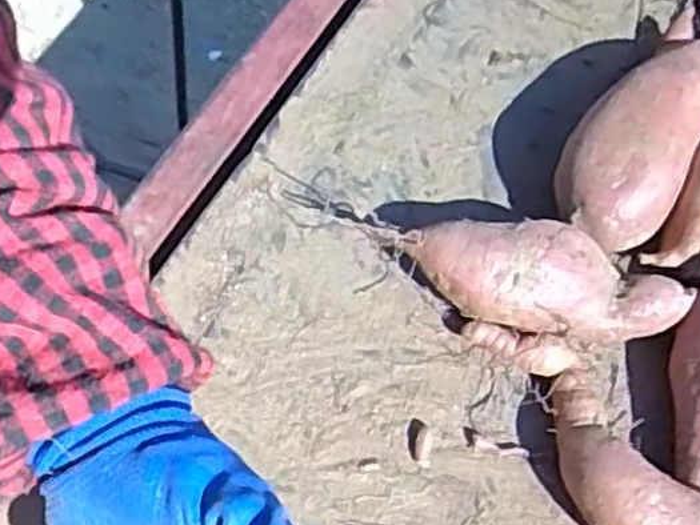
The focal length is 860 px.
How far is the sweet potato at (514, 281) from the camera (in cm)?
48.3
